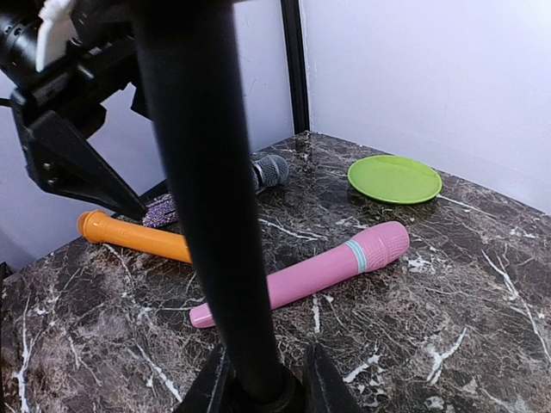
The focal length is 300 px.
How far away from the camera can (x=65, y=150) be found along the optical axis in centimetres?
12.3

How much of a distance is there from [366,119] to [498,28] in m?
0.331

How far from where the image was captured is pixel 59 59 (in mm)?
124

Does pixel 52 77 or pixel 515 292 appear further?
pixel 515 292

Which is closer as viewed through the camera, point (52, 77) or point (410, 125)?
point (52, 77)

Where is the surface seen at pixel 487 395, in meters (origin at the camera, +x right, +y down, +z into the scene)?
(0.180, 0.153, 0.159)

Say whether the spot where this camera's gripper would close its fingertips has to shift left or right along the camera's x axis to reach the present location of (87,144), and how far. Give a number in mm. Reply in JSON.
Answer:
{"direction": "left", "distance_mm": 94}

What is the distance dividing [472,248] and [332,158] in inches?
12.03

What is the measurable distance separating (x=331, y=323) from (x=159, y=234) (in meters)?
0.230

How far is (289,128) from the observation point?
0.714 meters

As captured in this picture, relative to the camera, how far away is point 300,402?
75 mm

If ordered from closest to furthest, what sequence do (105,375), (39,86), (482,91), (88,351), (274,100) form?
(39,86) < (105,375) < (88,351) < (482,91) < (274,100)

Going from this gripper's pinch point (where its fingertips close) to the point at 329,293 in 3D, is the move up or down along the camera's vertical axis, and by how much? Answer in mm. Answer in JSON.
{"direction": "down", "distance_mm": 35}

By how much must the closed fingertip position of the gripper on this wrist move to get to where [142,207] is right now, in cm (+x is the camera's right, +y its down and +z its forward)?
(-7.0, -5.2, 6.1)

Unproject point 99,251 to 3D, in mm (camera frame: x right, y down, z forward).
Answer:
(-245, 65, 380)

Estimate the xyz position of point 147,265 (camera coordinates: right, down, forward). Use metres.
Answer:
(-0.152, 0.074, 0.348)

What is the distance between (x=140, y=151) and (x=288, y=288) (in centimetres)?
38.5

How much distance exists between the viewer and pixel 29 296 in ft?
1.009

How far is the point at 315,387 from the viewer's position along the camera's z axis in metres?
0.068

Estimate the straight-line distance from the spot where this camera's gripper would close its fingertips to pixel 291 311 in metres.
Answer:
0.185

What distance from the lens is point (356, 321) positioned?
252 mm

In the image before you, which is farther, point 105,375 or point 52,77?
point 105,375

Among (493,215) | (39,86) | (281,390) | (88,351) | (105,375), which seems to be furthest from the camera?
(493,215)

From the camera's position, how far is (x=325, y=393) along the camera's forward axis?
6.4 cm

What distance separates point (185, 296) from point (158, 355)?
2.99 inches

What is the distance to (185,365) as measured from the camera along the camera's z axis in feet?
0.756
